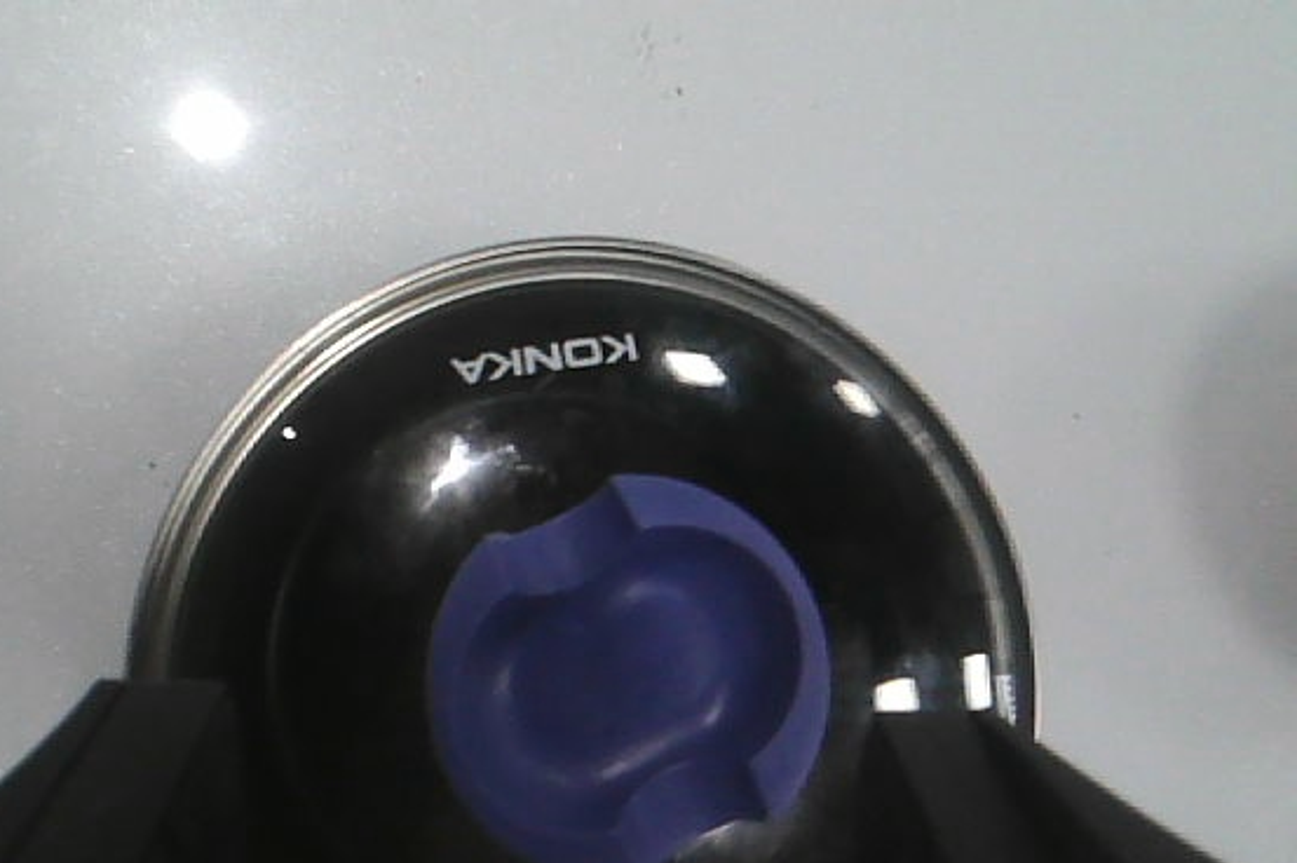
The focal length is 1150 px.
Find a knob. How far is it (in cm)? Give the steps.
Pixel: (627, 678)
Endpoints: (447, 773), (812, 591)
Size in pixels = √((812 − 447)² + (773 − 591)²) = 408 px
Real size ≈ 6.1 cm
Distance = focal length × real size / size in pixels = 1150 × 6.1 / 408 = 17.2 cm
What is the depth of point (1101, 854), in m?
0.08
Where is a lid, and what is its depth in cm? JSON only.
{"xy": [568, 376], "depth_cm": 21.7}
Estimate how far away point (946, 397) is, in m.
0.32
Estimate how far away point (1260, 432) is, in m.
0.33
